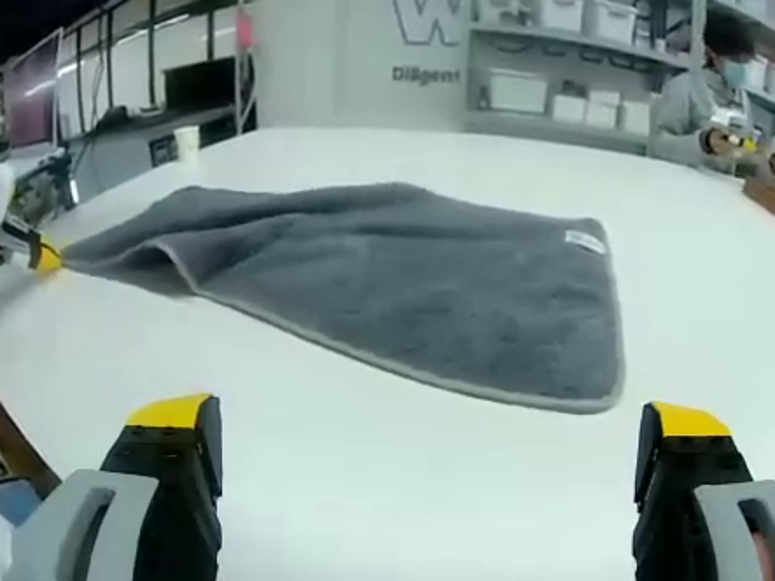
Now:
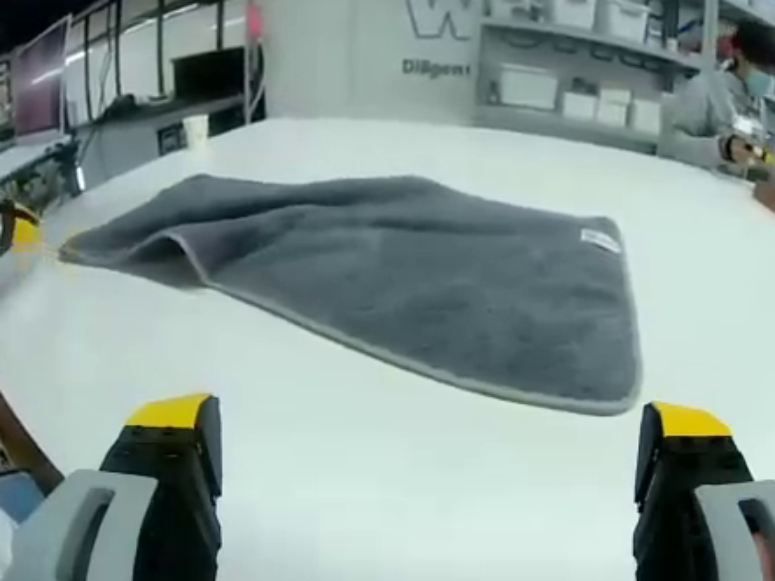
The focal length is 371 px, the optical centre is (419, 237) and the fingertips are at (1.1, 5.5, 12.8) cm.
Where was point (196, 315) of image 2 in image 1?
[185, 322]
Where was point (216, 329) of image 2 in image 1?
[205, 336]
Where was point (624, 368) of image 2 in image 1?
[605, 368]
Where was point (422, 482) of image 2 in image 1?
[406, 480]
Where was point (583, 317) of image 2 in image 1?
[565, 318]
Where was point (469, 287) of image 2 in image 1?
[455, 292]
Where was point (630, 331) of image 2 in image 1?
[613, 331]
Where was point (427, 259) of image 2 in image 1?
[414, 265]
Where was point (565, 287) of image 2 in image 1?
[549, 289]
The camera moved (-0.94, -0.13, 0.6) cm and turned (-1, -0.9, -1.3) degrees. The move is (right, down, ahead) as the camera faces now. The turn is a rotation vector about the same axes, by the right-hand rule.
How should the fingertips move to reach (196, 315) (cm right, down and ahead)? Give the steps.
Match in image 1: (185, 322)
Lens distortion: too large to triangulate
Depth ~ 27.1 cm
Right of the camera ~ -19.1 cm
Down from the camera ~ 6.8 cm
Offset = (right, down, depth) - fingertips = (-19.1, 6.8, 27.1) - (1.1, 5.5, 12.8) = (-20.2, 1.3, 14.3) cm
Is that point where the fingertips would close? no
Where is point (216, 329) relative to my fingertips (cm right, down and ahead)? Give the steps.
Match in image 1: (205, 336)
Lens distortion: too large to triangulate
Depth ~ 26.0 cm
Right of the camera ~ -16.5 cm
Down from the camera ~ 7.5 cm
Offset = (right, down, depth) - fingertips = (-16.5, 7.5, 26.0) - (1.1, 5.5, 12.8) = (-17.6, 2.0, 13.2) cm
Is that point where the fingertips would close? no
